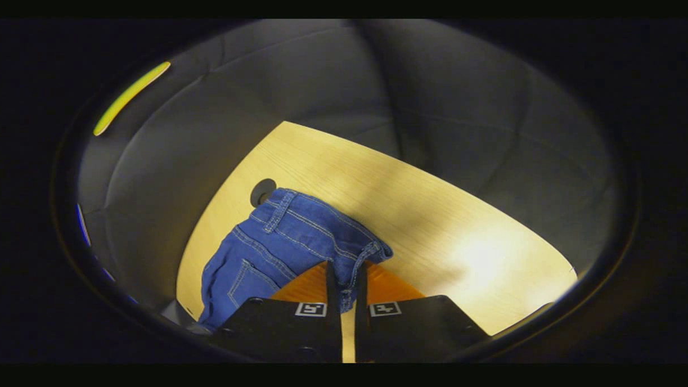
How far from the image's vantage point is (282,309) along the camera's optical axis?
66mm

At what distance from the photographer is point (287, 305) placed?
0.232ft

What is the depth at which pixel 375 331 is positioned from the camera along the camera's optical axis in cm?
5.2

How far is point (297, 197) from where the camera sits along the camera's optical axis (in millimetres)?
213

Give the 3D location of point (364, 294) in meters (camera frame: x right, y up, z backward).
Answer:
(0.012, -0.063, -0.088)

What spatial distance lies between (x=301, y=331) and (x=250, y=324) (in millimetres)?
23

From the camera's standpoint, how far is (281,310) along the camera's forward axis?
0.065m

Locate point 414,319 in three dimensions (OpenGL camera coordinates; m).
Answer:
(0.031, -0.060, -0.057)

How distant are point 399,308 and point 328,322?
0.034m

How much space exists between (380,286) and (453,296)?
0.091 metres

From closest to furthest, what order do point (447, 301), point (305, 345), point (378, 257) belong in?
point (305, 345) < point (447, 301) < point (378, 257)

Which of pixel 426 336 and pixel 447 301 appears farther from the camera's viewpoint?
pixel 447 301

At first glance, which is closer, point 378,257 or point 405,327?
point 405,327

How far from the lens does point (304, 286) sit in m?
0.098

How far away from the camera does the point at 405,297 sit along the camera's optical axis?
0.082m

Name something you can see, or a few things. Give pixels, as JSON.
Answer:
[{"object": "waist", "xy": [298, 220]}]

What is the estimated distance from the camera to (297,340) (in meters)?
0.045

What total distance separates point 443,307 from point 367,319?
0.124 ft
